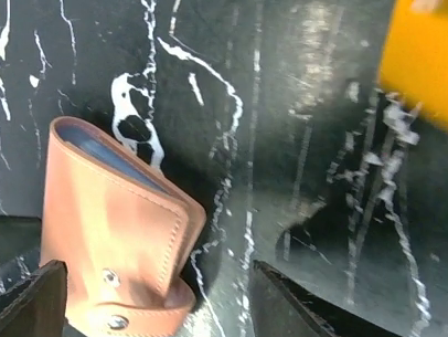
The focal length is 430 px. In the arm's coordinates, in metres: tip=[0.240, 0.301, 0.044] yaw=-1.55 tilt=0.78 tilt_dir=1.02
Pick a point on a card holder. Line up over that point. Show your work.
Card holder: pixel (124, 229)
Going straight down, the gripper lands at: (193, 249)
Offset right in the image ≈ -0.024 m
Offset up in the image ≈ 0.004 m
Image right, in the arm's axes = (cos(yaw), sin(yaw)) = (cos(-1.55), sin(-1.55)) = (0.021, -1.000)
Image up, in the arm's axes = (-sin(yaw), cos(yaw)) = (1.000, 0.021)
Move = offset right * image right + offset up * image up = -0.024 * (0.021, -1.000) + 0.004 * (1.000, 0.021) = (0.003, 0.024) m
New position = tip + move = (0.240, 0.301) + (0.003, 0.024) = (0.243, 0.325) m
Distance to move = sqrt(0.003^2 + 0.024^2) = 0.024 m
Already lined up (within 0.02 m)? 0.024 >= 0.02, so no
